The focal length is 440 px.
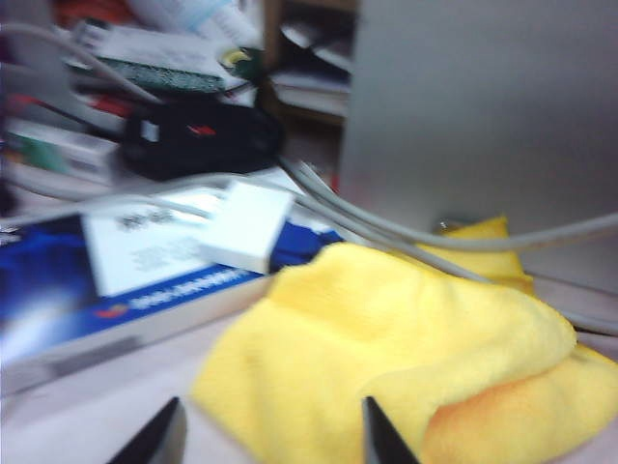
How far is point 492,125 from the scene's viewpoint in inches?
9.47

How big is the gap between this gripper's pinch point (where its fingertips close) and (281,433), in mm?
84

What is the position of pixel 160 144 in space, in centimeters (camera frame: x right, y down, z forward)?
(-10.5, -5.9, 30.2)

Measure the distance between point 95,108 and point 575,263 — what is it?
348 millimetres

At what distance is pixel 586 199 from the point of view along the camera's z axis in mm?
248

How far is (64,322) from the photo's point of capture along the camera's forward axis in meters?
0.206

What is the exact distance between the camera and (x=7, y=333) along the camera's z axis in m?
0.200

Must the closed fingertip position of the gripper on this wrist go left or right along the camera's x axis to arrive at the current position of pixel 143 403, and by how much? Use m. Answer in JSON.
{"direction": "left", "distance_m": 0.069}

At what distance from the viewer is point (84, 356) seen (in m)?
0.207

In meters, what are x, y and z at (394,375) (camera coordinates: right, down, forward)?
(0.031, 0.056, 0.169)

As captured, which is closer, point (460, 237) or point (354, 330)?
point (354, 330)

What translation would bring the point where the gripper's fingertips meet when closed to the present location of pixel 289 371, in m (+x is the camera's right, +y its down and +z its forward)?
(-0.002, 0.022, 0.088)

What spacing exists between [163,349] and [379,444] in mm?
169

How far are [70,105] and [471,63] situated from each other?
0.279 metres

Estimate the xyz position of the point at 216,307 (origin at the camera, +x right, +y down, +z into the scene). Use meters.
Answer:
(-0.052, 0.041, 0.234)

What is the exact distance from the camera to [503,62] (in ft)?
0.725

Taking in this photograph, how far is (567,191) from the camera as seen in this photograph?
249 mm

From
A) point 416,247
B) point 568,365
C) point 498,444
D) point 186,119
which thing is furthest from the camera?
point 186,119

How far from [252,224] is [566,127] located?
174 millimetres

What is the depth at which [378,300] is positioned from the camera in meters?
0.210

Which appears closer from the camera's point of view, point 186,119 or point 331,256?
point 331,256

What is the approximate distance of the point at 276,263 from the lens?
0.771ft

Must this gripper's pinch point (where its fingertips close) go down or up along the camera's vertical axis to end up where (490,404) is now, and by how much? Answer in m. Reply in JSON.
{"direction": "down", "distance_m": 0.034}

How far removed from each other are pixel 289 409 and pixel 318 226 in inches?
4.72

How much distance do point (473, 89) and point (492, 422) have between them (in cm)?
16.2

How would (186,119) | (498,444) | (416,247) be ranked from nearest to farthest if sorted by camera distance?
(498,444), (416,247), (186,119)

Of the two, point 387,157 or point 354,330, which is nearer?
point 354,330
